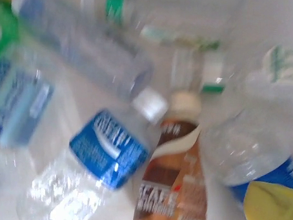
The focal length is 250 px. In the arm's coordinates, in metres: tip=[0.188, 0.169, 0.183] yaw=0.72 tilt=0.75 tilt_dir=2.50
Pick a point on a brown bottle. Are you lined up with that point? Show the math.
Brown bottle: pixel (176, 206)
Spot straight below the gripper: (146, 181)
Gap right in the picture ≈ 0.023 m
Gap up in the picture ≈ -0.018 m
Picture right, in the arm's axes = (cos(yaw), sin(yaw)) = (cos(0.72), sin(0.72)) = (0.752, 0.659)
Picture up, in the arm's axes = (-sin(yaw), cos(yaw)) = (-0.659, 0.752)
Move = gap right · picture right + gap up · picture up = 0.023 · (0.752, 0.659) + (-0.018) · (-0.659, 0.752) = (0.029, 0.002) m
Target = tip + move = (0.188, 0.169) + (0.029, 0.002) = (0.217, 0.171) m
Length of the move = √(0.029² + 0.002²) = 0.029 m
Lined up (within 0.02 m)? 0.029 ≥ 0.02, so no
